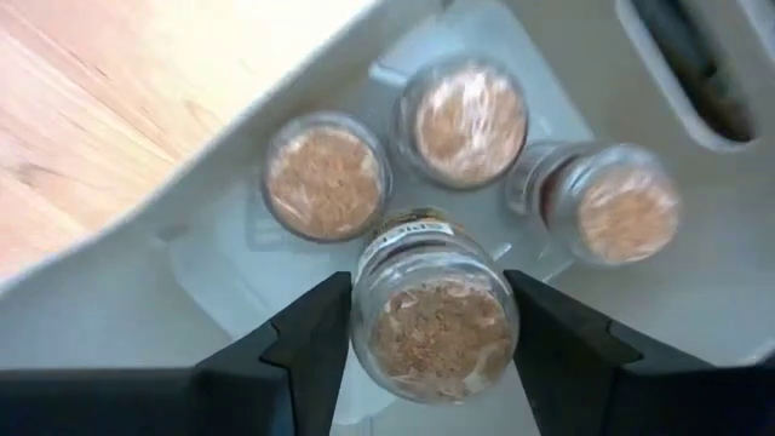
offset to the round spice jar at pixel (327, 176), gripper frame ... left by 27 millimeters, up by 30 millimeters and forward by 6 millimeters
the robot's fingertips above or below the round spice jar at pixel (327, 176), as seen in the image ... below
